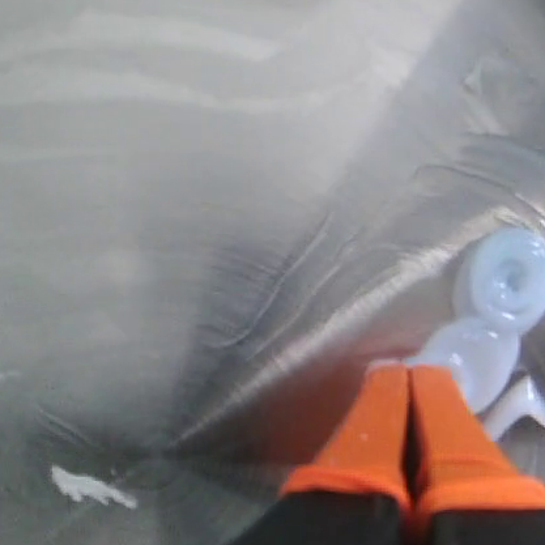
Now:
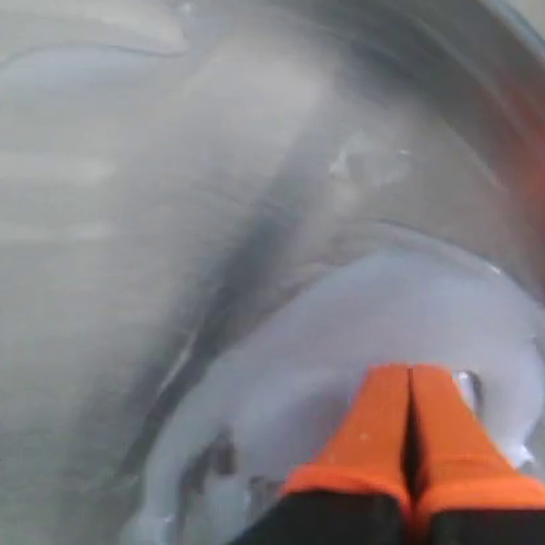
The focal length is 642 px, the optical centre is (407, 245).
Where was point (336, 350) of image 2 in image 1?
[454, 260]
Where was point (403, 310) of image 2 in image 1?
[519, 229]
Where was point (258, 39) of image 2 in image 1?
out of view
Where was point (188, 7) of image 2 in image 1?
out of view
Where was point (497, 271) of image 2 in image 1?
out of view
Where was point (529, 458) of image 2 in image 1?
out of view
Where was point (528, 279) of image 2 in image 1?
out of view
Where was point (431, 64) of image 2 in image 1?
out of view
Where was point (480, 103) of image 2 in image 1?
out of view
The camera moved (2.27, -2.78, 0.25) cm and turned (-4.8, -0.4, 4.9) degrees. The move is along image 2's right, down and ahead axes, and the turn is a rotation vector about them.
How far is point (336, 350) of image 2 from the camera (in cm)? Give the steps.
In image 1: (454, 260)
Lens distortion: small
With the camera's turn undone = (454, 260) rotated by (4.8, 0.4, -4.9) degrees = (457, 202)
Shift in y = 202 - 350 = -148 px
Pixels from centre = 202 - 245 = -43 px
Depth = (focal length * move down - pixels from centre * move ahead) / shift = (642 * (-2.78) - (-43) * 0.25) / (-148) = (-1784.76 - (-10.75)) / (-148) = -1774.01 / (-148) = 12.0 cm
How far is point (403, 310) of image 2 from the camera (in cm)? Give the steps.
In image 1: (519, 229)
Lens distortion: small
With the camera's turn undone = (519, 229) rotated by (4.8, 0.4, -4.9) degrees = (520, 165)
Shift in y = 165 - 310 = -145 px
Pixels from centre = 165 - 245 = -80 px
Depth = (focal length * move down - pixels from centre * move ahead) / shift = (642 * (-2.78) - (-80) * 0.25) / (-145) = (-1784.76 - (-20)) / (-145) = -1764.76 / (-145) = 12.2 cm
